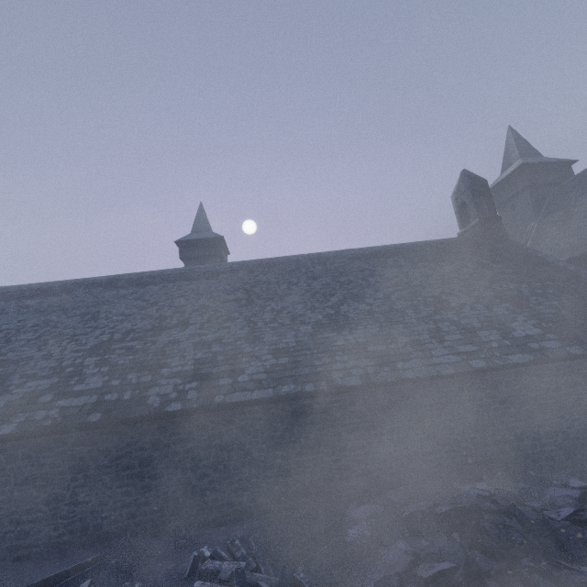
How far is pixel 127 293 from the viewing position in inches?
543

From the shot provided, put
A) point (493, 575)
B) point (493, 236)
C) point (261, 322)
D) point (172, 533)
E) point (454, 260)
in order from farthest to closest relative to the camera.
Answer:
point (493, 236), point (454, 260), point (261, 322), point (172, 533), point (493, 575)

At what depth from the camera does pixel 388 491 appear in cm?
765

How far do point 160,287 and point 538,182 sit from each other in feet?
87.7

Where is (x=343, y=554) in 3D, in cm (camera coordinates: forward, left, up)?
(532, -91, -473)

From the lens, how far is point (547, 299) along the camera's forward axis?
10898mm

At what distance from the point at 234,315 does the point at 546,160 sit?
2583 cm

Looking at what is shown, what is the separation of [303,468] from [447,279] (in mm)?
9518

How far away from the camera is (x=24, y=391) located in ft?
28.1

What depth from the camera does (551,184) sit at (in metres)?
21.9

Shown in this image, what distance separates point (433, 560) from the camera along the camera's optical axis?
15.9ft

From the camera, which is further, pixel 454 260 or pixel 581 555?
pixel 454 260

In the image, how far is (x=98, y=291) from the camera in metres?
14.2

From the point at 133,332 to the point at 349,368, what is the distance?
311 inches

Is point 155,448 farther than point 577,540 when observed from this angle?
Yes

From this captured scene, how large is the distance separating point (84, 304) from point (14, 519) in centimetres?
817

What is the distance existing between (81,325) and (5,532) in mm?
6555

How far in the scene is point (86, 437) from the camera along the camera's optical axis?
24.8 feet

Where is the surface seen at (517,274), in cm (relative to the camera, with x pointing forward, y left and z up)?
(1254, -958, 80)

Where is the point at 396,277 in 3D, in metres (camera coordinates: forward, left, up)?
(12.94, -4.55, 0.71)

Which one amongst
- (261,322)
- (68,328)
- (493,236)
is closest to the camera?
(261,322)

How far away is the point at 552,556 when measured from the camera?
4453 mm

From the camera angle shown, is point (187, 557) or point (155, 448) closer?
point (187, 557)
